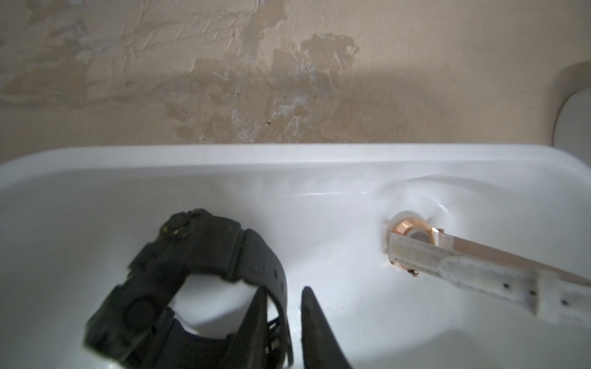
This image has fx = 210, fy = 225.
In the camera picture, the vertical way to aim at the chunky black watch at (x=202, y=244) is up.
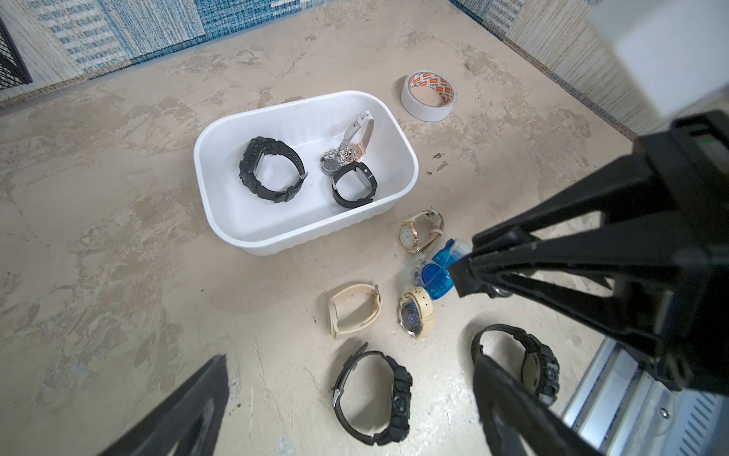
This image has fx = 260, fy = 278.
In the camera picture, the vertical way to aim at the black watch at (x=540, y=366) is down.
